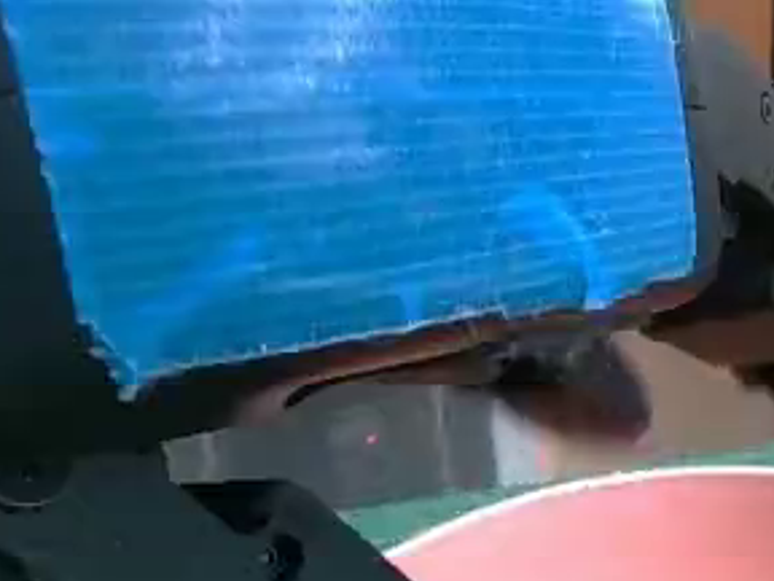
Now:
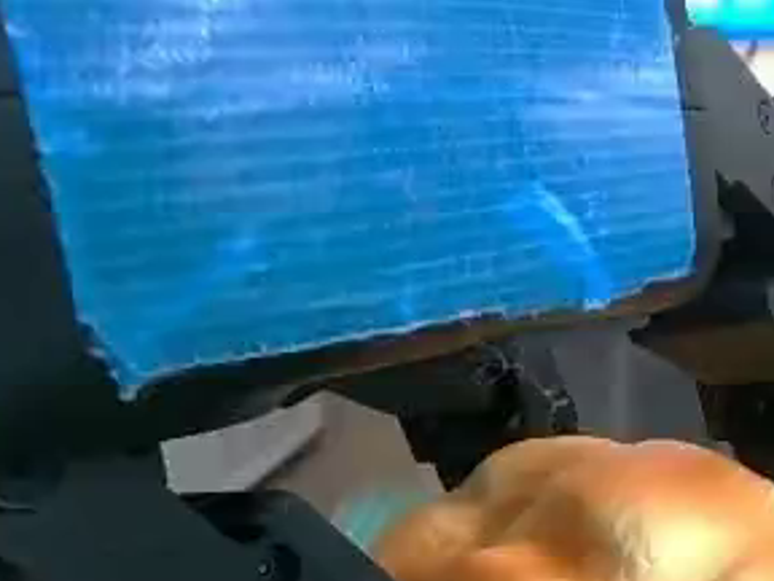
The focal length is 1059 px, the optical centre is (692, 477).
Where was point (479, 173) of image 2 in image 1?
on the gripper
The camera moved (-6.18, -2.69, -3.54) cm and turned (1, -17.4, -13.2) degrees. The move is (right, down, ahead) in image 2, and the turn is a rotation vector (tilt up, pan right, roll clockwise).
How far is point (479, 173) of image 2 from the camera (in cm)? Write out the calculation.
In image 1: it moves with the camera, so can't triangulate
Depth by eye ≈ 7.2 cm
